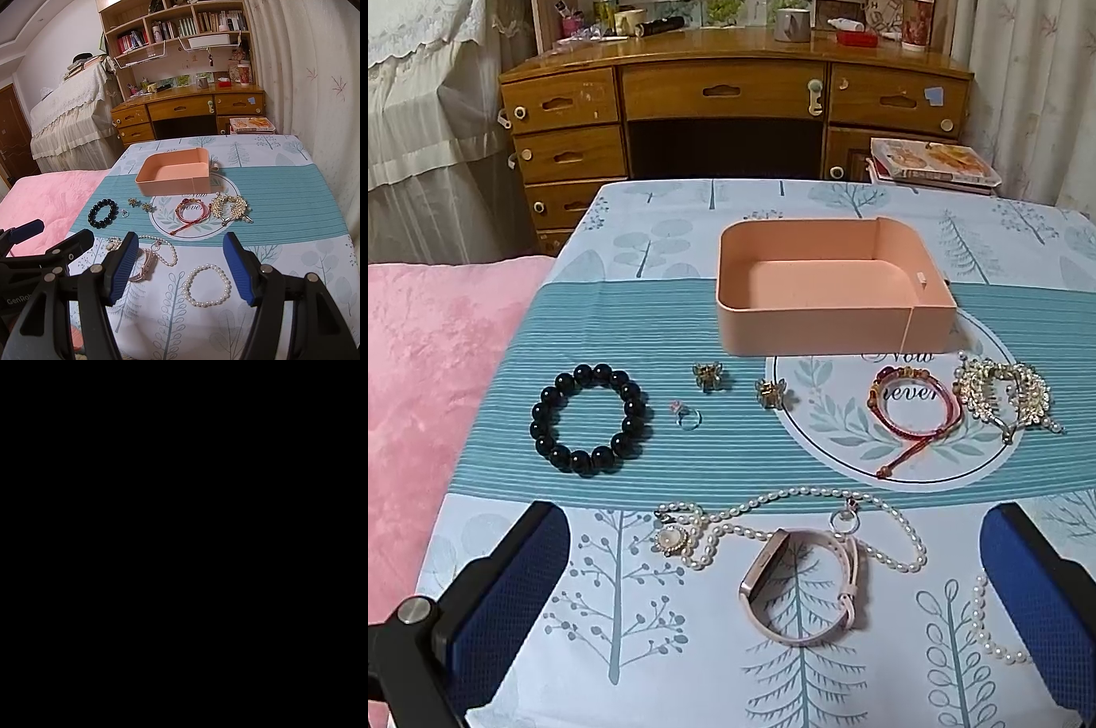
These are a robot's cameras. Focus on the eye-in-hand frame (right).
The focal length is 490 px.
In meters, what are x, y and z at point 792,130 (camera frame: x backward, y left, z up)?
(-1.237, -0.158, 0.644)

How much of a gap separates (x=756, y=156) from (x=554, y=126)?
1.953ft

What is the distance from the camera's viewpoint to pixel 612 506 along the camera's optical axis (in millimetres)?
292

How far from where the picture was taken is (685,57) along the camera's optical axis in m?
0.980

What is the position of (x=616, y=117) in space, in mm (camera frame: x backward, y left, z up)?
(-1098, 299, 617)

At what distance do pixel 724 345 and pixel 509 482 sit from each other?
0.189 metres

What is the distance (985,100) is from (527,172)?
1.214 metres

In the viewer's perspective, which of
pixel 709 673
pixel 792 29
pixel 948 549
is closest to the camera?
pixel 709 673

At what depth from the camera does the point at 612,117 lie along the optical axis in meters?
1.100

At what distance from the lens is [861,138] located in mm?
1073

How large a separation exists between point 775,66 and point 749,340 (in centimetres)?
90.9

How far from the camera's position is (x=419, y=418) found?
51.2cm

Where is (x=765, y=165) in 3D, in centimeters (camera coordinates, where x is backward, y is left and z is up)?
(-139.1, -9.6, 59.7)

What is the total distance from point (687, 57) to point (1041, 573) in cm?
119.1

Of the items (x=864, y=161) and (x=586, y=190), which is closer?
(x=864, y=161)

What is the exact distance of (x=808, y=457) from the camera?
1.018 feet

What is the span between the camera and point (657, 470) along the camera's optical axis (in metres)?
0.310

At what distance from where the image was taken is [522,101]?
1.063 m

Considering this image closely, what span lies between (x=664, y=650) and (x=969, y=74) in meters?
1.220

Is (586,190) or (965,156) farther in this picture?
(586,190)

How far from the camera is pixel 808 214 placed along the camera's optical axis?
52.3 cm

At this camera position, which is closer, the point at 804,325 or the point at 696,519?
the point at 696,519

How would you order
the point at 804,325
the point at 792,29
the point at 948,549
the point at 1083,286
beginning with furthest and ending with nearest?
the point at 792,29
the point at 1083,286
the point at 804,325
the point at 948,549
